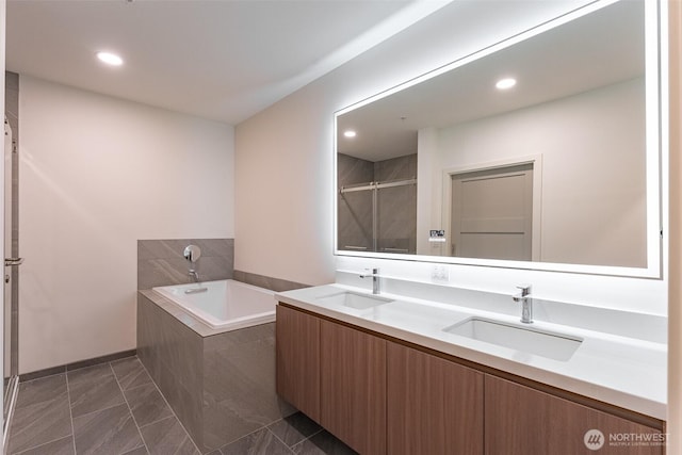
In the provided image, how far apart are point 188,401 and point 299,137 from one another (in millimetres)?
2128

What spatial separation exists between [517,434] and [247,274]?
116 inches

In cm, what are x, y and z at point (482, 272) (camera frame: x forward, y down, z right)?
(162, 23, 73)

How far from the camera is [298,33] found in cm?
198

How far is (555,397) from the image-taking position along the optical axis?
3.02ft

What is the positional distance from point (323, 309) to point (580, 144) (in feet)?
4.68

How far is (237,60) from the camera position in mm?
2297

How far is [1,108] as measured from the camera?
100cm

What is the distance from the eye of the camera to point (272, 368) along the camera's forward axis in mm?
2080

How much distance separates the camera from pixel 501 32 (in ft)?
5.02

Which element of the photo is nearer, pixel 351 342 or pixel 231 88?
pixel 351 342

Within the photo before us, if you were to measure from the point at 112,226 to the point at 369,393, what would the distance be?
2829 mm

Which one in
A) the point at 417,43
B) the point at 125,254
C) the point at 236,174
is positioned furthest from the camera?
the point at 236,174

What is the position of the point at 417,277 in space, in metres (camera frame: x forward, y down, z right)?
(1.91, 0.31, 0.47)

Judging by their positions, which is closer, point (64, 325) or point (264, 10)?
point (264, 10)

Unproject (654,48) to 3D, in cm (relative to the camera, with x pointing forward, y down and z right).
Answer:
(115, -66, 116)

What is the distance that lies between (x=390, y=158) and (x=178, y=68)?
1.79 m

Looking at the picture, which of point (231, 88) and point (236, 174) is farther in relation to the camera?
point (236, 174)

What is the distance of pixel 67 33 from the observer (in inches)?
77.8

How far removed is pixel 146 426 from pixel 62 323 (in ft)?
4.69

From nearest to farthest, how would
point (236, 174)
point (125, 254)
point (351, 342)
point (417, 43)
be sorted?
point (351, 342)
point (417, 43)
point (125, 254)
point (236, 174)

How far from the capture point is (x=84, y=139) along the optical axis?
9.15 feet

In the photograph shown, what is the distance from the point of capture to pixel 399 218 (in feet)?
6.89
